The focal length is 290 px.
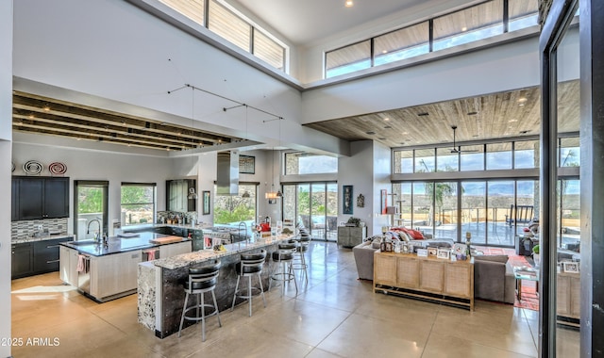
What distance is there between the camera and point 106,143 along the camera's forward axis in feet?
27.3

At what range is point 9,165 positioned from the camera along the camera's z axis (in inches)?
104

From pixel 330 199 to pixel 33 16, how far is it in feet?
32.9

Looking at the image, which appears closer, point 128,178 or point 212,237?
point 212,237

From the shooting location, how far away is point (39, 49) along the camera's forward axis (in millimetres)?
3408

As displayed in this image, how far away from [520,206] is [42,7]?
12950 millimetres

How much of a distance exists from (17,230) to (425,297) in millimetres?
9290

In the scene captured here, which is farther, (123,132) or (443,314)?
(123,132)

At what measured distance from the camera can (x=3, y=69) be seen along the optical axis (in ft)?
8.07

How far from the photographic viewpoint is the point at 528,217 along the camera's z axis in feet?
33.2

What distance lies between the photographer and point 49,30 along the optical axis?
3.47 metres

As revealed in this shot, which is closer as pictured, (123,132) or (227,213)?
(123,132)

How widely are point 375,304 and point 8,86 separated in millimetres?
5622

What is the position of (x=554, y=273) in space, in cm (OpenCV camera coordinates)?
(102, 38, 118)

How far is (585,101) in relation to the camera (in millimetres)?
732

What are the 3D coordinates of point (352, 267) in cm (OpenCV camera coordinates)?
(135, 236, 784)

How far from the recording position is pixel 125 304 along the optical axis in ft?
17.4

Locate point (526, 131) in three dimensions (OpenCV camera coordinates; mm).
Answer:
(6963, -1481, 9109)

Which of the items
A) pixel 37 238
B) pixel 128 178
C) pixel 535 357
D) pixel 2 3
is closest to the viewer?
pixel 2 3

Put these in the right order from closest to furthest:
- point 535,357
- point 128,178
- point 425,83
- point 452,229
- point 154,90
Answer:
point 535,357, point 154,90, point 425,83, point 128,178, point 452,229

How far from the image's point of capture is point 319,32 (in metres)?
7.31

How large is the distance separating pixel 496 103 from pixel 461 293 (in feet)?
12.9

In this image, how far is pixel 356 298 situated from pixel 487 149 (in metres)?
8.30
